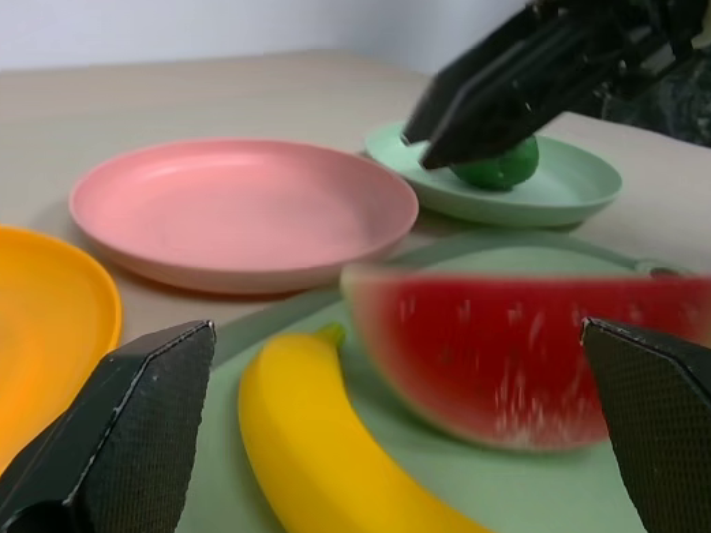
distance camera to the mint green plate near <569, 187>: 42.8 cm.
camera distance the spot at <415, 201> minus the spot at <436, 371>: 13.7 cm.
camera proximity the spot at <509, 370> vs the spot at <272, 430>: The spot at <272, 430>.
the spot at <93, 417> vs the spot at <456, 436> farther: The spot at <456, 436>.
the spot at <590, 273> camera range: 30.9 cm.
